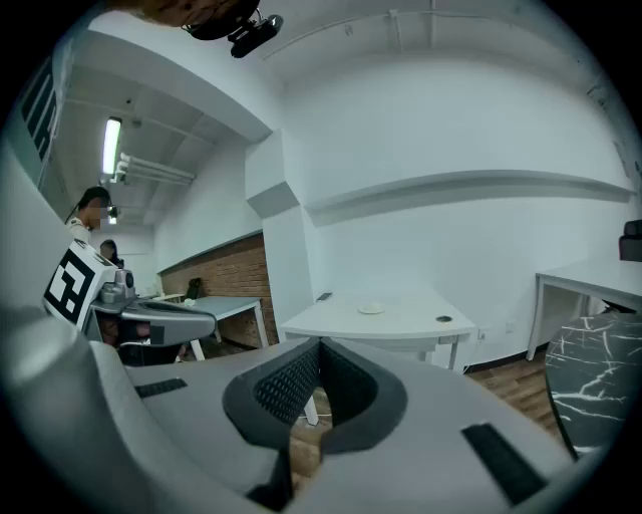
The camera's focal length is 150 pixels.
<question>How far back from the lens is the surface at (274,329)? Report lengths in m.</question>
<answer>Somewhere near 1.502 meters.</answer>
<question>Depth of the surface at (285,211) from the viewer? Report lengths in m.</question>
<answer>1.110 meters, roughly.</answer>
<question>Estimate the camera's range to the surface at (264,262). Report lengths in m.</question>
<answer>1.488 meters, roughly.</answer>
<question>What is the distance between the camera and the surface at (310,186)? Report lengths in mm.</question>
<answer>It's about 1040 millimeters away.</answer>
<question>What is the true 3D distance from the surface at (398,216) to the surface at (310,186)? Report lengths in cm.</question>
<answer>Roughly 66.1 centimeters in a straight line.</answer>
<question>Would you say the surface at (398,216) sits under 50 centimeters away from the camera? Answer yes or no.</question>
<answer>No.</answer>
